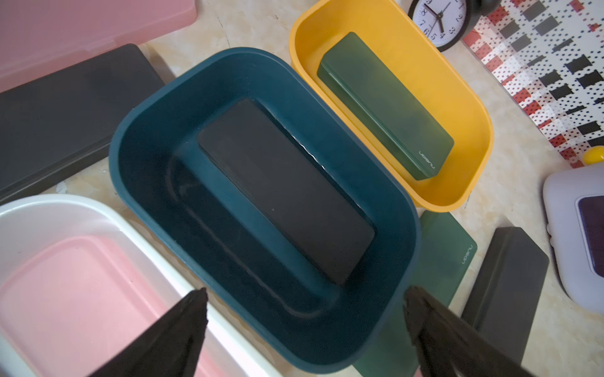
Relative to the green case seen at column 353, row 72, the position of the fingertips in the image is lower.
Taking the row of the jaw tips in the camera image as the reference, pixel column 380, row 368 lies below it.
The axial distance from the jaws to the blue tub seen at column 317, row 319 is 3 inches.
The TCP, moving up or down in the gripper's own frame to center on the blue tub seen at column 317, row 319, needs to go 5 inches down.
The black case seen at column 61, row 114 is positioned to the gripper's left.
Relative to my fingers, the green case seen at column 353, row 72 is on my right.
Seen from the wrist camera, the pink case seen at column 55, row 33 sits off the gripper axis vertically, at 5 inches up.
